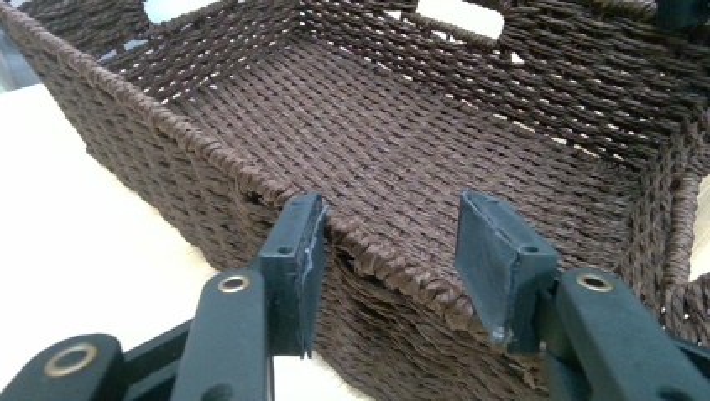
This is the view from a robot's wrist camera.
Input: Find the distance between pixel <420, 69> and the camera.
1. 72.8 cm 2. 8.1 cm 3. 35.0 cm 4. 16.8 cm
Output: 3
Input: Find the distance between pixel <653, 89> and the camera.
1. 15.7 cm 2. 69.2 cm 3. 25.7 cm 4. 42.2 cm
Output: 3
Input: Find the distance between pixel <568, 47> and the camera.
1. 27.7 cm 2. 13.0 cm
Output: 1
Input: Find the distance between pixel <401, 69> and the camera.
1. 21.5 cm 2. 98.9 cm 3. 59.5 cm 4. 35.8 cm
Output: 4
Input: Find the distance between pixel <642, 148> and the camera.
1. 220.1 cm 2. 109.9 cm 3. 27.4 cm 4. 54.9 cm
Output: 3
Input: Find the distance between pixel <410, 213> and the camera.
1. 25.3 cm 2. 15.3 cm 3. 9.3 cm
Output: 1
